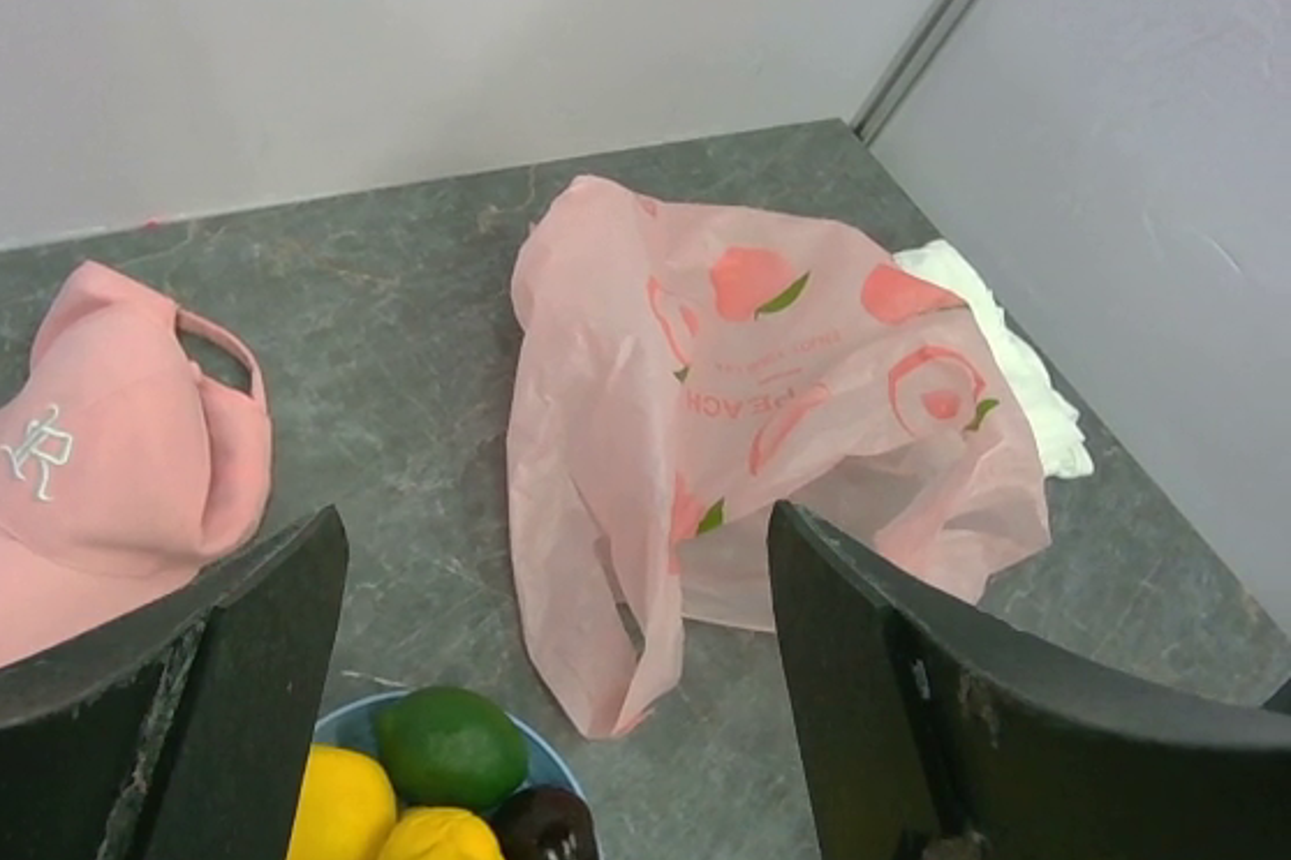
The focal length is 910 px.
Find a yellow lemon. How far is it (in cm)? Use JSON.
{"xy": [338, 828], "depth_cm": 42.3}
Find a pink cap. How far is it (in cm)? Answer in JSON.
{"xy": [65, 468], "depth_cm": 47.3}
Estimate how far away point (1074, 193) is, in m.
0.89
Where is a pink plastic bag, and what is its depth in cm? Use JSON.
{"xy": [736, 410], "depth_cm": 63.0}
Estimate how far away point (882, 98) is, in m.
1.03
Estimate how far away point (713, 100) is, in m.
0.90
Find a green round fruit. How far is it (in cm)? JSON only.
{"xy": [452, 743], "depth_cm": 47.0}
